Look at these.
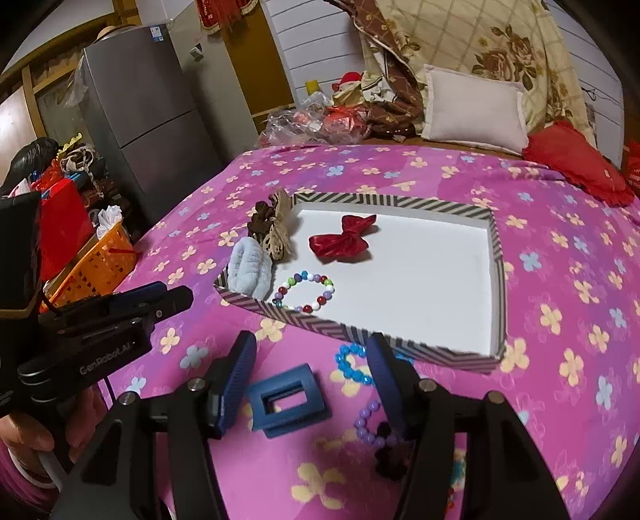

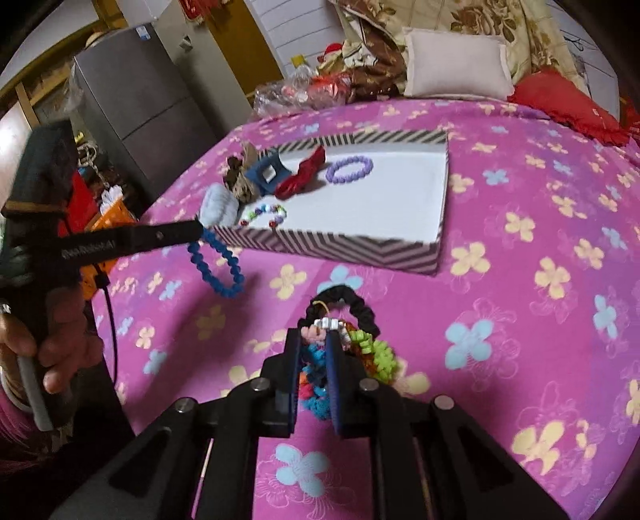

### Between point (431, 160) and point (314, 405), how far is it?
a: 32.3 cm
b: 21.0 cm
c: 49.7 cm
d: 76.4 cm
a: 32.3 cm

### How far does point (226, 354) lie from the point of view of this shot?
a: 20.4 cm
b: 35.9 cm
a: 20.4 cm

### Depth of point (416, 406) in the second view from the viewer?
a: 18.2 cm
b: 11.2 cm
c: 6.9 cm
c: 6.9 cm

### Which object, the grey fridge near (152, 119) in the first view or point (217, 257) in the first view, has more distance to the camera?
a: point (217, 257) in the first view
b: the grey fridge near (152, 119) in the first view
b: the grey fridge near (152, 119) in the first view

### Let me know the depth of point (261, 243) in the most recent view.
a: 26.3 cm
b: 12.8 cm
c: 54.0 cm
a: 26.3 cm

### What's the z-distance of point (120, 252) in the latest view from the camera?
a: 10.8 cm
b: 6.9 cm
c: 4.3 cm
a: 10.8 cm

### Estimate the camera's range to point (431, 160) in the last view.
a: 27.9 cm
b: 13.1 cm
a: 27.9 cm

